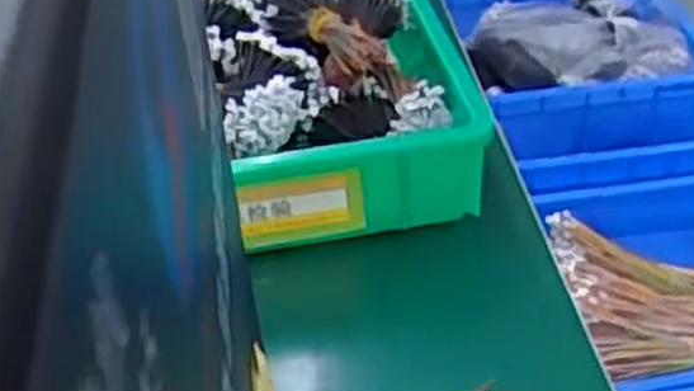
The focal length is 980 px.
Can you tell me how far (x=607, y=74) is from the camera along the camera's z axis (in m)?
1.34

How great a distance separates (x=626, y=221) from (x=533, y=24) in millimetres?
444

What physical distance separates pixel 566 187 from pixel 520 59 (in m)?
0.32

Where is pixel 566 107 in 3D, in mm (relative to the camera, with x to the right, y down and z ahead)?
(291, -117, 1290)

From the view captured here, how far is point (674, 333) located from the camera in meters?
1.00

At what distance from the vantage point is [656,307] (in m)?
1.02

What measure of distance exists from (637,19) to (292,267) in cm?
103.3

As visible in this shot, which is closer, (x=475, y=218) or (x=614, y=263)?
(x=475, y=218)

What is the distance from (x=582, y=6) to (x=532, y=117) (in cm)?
33.4

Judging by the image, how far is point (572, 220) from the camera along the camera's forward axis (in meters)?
1.12

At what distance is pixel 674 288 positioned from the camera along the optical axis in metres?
1.07

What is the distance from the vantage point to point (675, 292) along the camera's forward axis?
1.06m

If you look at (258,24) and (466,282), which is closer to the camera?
(466,282)

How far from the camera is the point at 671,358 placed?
97.5cm

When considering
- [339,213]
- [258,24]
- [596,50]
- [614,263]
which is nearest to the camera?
[339,213]

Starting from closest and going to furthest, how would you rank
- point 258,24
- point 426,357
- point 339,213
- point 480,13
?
point 426,357 < point 339,213 < point 258,24 < point 480,13

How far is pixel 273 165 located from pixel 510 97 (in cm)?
81.8

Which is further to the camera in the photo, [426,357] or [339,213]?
[339,213]

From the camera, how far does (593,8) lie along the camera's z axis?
5.023ft

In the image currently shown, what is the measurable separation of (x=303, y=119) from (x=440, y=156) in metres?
0.11

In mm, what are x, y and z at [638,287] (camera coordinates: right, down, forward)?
(318, 100, 1054)

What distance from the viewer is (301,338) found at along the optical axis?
55.5 centimetres

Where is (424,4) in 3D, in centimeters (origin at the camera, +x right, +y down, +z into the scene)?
(4.1, -10.1, 52.0)
